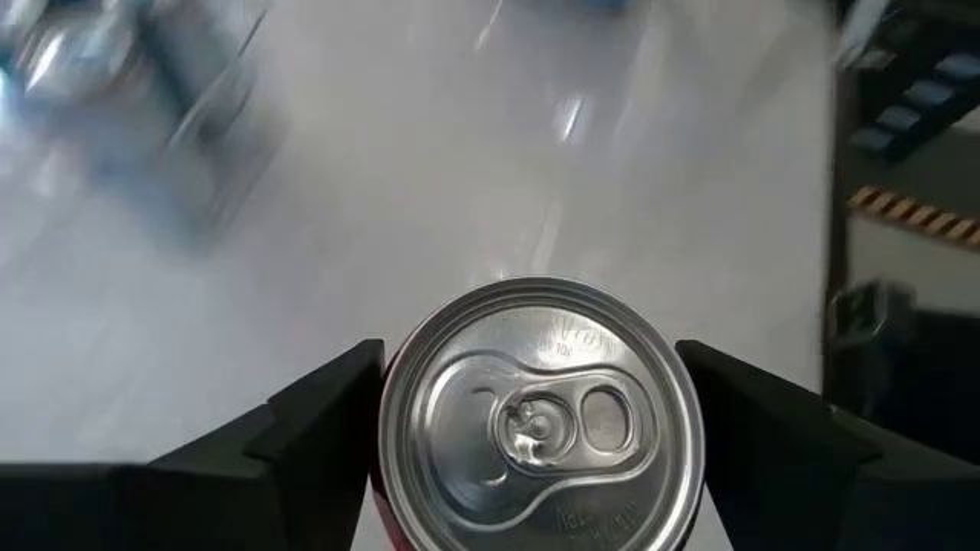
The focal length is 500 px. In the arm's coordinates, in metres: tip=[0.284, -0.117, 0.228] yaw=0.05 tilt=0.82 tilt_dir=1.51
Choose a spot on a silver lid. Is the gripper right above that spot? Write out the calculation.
Silver lid: pixel (539, 417)
Spot straight below the gripper: (539, 366)
Error right in the image ~ -0.004 m
Error up in the image ~ -0.014 m
Image right, in the arm's axes = (cos(yaw), sin(yaw)) = (cos(0.05), sin(0.05)) = (0.999, 0.050)
Image up, in the arm's axes = (-sin(yaw), cos(yaw)) = (-0.050, 0.999)
Move = error right * image right + error up * image up = -0.004 * (0.999, 0.050) + (-0.014) * (-0.050, 0.999) = (-0.003, -0.014) m
Goal = tip + move = (0.284, -0.117) + (-0.003, -0.014) = (0.281, -0.131) m
Distance to move = sqrt((-0.003)**2 + (-0.014)**2) = 0.014 m
Lined up (within 0.02 m)? 0.014 < 0.02, so yes
